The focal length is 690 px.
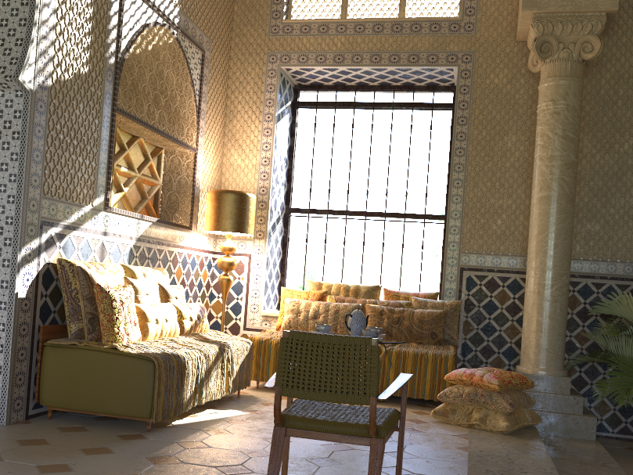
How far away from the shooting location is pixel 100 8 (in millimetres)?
7662

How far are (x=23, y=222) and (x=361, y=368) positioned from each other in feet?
12.6

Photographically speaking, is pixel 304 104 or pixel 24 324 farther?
pixel 304 104

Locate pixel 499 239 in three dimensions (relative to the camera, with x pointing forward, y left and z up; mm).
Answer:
(10304, -2718, -28)

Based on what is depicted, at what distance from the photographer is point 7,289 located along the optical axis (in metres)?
6.39

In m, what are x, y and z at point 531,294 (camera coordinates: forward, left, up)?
(9.35, -2.91, -0.78)

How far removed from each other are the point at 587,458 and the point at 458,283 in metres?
3.48

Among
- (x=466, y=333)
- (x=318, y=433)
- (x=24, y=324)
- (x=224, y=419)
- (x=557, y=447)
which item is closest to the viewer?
(x=318, y=433)

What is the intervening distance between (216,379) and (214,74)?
5193 millimetres

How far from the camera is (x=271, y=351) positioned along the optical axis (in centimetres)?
956

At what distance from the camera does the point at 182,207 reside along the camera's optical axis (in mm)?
10141

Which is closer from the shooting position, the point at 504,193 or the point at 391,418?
the point at 391,418

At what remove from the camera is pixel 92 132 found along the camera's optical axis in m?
7.58

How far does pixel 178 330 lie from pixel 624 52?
292 inches

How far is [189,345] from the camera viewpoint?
24.6 ft

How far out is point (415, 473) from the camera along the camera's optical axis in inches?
223

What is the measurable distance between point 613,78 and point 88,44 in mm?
7228

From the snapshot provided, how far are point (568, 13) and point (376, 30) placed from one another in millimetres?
2911

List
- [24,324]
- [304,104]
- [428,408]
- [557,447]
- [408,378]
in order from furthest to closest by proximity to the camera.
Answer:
1. [304,104]
2. [428,408]
3. [557,447]
4. [24,324]
5. [408,378]

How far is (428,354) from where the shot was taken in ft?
30.0

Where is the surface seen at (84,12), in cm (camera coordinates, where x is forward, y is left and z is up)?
(736, 241, 233)

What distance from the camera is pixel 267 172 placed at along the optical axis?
441 inches

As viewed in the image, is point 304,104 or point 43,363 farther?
point 304,104
